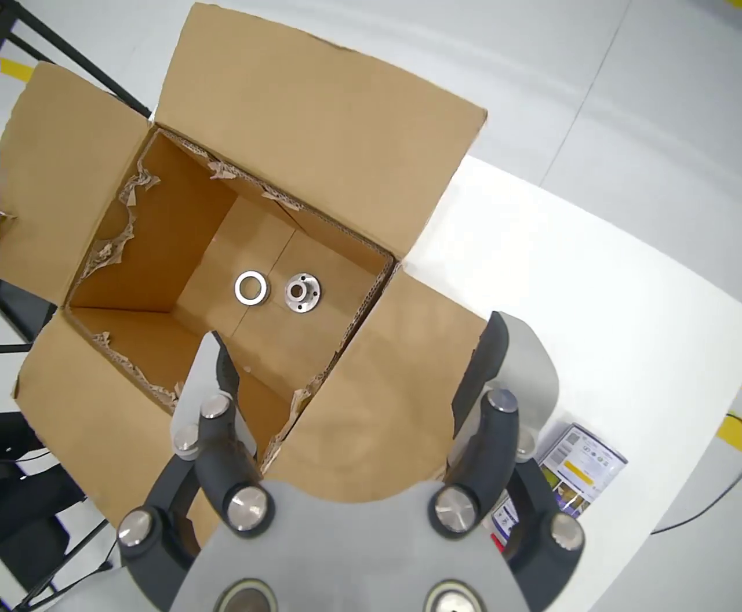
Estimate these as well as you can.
the hub est. width: 50 millimetres
camera-nearest of the can and the hub: the can
the can at (570,470) ↔ the hub at (302,294) distance: 383 millimetres
